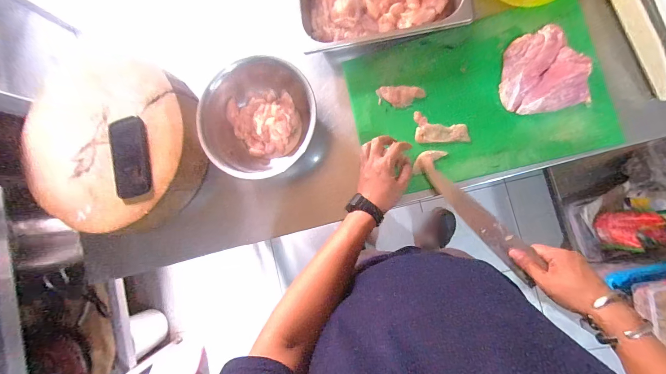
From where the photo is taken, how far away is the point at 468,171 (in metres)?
0.554

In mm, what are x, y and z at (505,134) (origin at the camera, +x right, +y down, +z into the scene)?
(320, -98, 533)

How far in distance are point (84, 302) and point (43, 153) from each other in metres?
0.917

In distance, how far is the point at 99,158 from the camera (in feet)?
1.961

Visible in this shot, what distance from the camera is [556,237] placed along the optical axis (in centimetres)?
126.7

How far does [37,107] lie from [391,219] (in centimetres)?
128.9

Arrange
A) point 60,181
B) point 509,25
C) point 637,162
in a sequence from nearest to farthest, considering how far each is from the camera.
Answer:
point 509,25
point 60,181
point 637,162

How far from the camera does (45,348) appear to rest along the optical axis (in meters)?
1.089

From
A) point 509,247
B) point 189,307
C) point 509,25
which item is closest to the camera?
point 509,247

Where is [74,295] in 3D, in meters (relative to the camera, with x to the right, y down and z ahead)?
(-1.103, 0.464, 1.223)

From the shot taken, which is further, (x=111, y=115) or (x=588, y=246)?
(x=588, y=246)

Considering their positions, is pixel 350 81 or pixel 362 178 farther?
pixel 350 81

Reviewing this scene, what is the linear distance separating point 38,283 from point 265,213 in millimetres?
1095

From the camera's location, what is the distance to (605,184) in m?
1.052

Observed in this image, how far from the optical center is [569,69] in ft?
1.647

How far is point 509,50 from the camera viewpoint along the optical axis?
54.4 centimetres

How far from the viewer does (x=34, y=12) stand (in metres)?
1.217

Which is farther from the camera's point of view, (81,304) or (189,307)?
(189,307)

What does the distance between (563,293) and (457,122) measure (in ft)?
1.081

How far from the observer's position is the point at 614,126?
51.6 centimetres

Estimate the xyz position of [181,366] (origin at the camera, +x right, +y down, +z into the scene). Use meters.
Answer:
(-0.755, 0.893, 1.429)

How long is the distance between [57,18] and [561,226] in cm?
239.6

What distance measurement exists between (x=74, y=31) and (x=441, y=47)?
1684 mm
